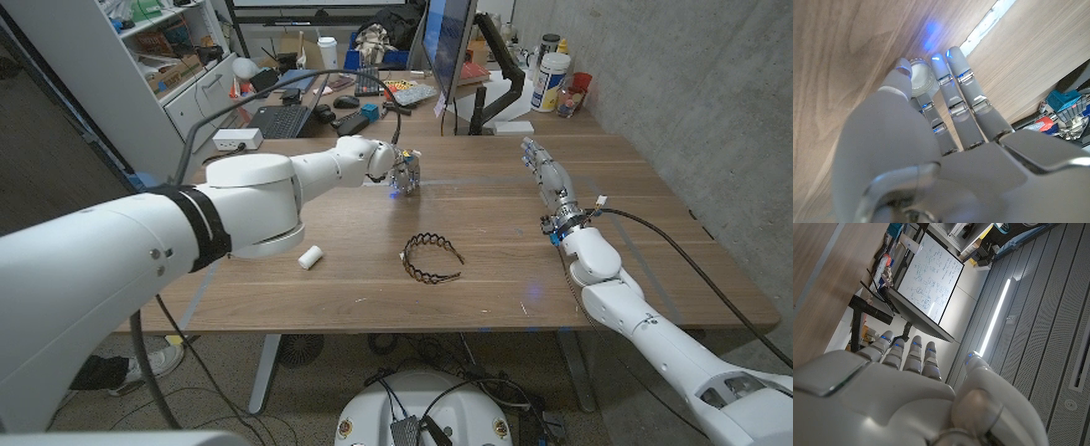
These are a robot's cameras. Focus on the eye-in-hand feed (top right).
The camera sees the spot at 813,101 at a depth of 129 mm.
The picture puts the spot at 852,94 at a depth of 143 mm.
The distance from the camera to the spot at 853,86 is 136 mm.
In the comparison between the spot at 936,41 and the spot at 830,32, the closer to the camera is the spot at 830,32.
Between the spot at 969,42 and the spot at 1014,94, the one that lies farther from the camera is the spot at 1014,94.
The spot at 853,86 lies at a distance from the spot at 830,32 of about 49 mm.
